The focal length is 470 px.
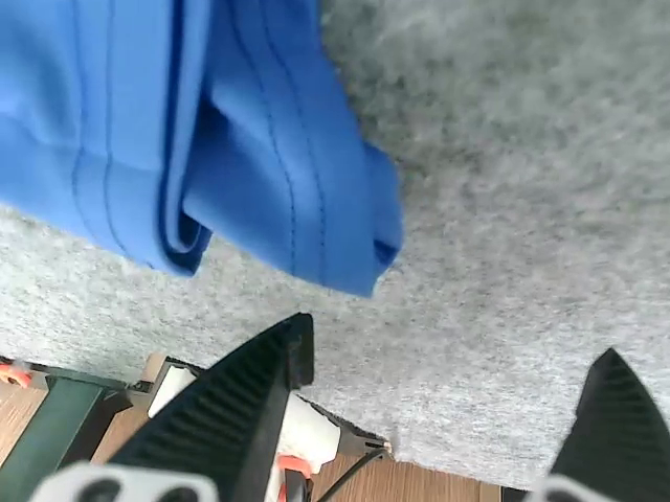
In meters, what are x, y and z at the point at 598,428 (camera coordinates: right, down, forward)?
(0.047, 0.033, 0.087)

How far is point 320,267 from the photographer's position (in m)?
0.10

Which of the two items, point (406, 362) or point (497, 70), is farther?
point (406, 362)

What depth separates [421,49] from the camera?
3.74 inches

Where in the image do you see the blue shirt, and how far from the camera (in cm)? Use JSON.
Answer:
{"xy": [262, 157], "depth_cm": 9.5}

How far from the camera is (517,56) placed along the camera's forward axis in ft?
0.30

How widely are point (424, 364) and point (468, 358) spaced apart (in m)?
0.02

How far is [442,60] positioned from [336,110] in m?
0.02

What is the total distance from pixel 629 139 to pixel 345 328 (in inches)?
4.50

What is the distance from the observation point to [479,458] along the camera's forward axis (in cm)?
25.0

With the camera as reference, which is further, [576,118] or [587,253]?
[587,253]

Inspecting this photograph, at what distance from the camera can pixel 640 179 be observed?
0.11 metres

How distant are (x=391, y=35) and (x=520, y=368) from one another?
0.13m

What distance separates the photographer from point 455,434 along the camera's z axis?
23.2 cm

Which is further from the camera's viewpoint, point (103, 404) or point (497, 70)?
point (103, 404)

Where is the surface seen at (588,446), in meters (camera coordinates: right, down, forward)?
(0.043, 0.034, 0.084)

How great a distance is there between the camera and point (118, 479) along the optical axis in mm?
73

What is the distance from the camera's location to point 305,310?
178 mm
